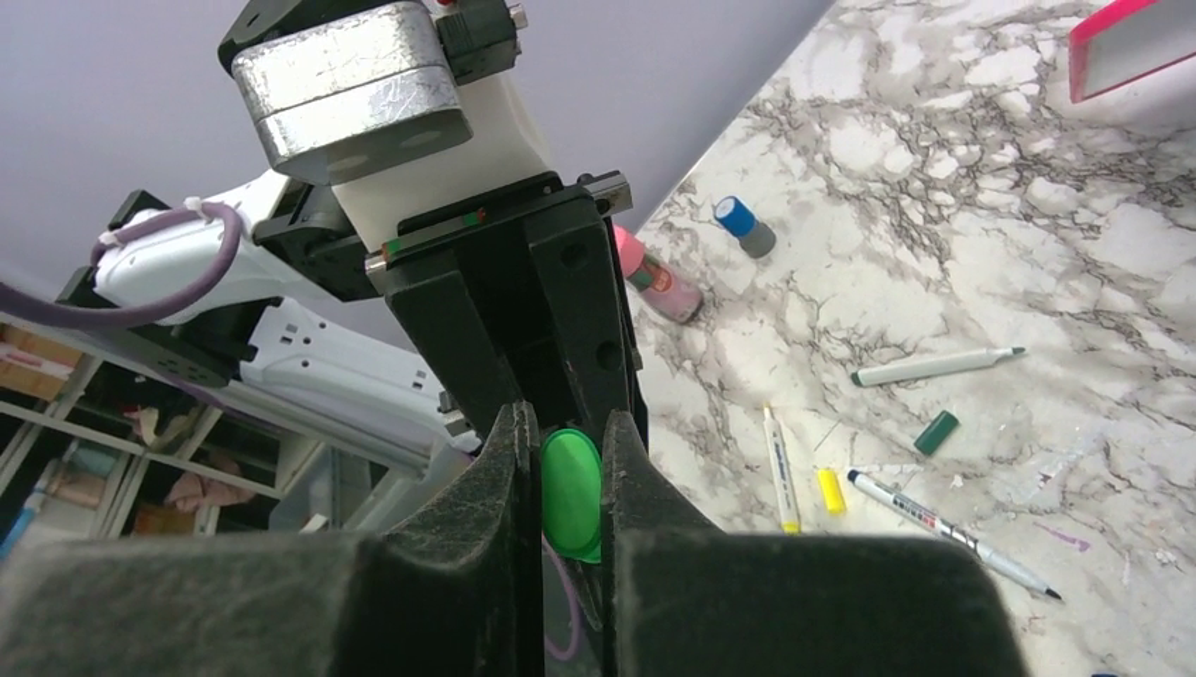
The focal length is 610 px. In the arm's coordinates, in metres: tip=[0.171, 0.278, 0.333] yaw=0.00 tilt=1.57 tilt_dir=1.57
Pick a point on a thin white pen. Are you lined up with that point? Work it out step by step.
Thin white pen: at (920, 367)
Going straight down, the gripper lands at: (998, 651)
Gap right in the image ~ 0.022 m, ignoring height (the point only appears left of the landing spot because of the viewpoint)
Gap up in the image ~ 0.178 m
Image right, in the arm's axes = (cos(yaw), sin(yaw)) = (cos(0.00), sin(0.00)) = (1.000, 0.000)
Image up, in the arm's axes = (-sin(yaw), cos(yaw)) = (0.000, 1.000)
Move = gap right * image right + gap up * image up = 0.022 * (1.000, 0.000) + 0.178 * (0.000, 1.000) = (0.022, 0.178) m
Goal = tip + move = (0.171, 0.278) + (0.022, 0.178) = (0.193, 0.456) m
Distance to move = sqrt(0.022**2 + 0.178**2) = 0.179 m
Lined up (within 0.02 m)? 0.179 >= 0.02, so no
